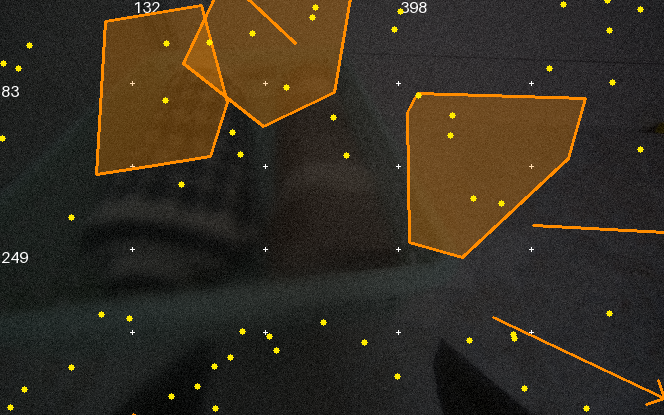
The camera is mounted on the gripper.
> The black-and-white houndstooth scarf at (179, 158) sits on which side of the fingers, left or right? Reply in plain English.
To reach the black-and-white houndstooth scarf at (179, 158), the hand has to go left.
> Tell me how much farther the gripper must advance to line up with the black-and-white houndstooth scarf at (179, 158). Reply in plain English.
The approach-axis offset between the TCP and the black-and-white houndstooth scarf at (179, 158) is 11.4 cm.
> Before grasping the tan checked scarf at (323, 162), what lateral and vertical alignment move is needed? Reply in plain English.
The planar move that aligns the end effector with the tan checked scarf at (323, 162) is 0.1 cm left and 4.1 cm up.
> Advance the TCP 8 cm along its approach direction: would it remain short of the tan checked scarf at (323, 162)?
Yes
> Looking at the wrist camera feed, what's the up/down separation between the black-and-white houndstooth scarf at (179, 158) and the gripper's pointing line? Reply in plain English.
In the wrist view, the vertical jog that puts the tool tip in line with the black-and-white houndstooth scarf at (179, 158) is 4.4 cm up.
